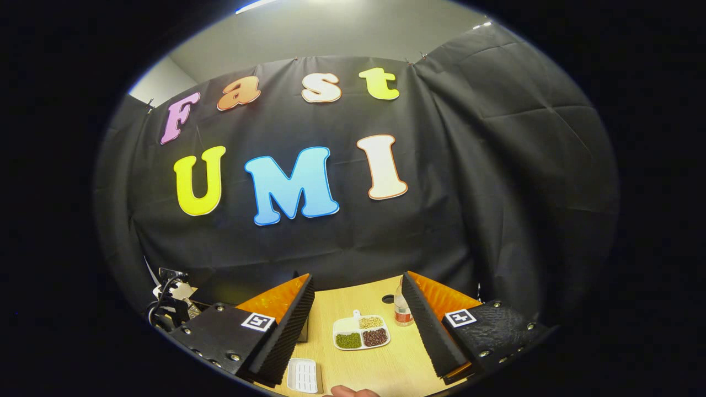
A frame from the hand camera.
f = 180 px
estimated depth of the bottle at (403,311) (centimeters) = 34.7
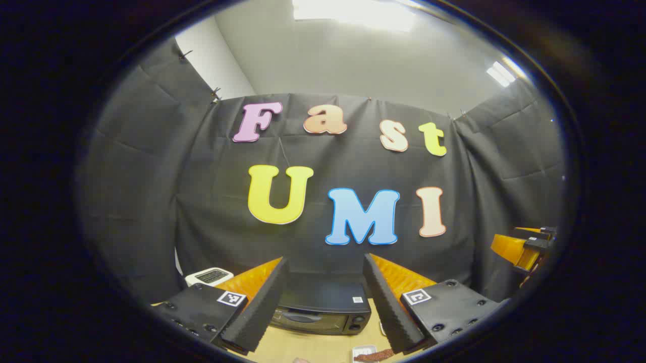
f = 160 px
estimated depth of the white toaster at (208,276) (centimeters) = 45.1
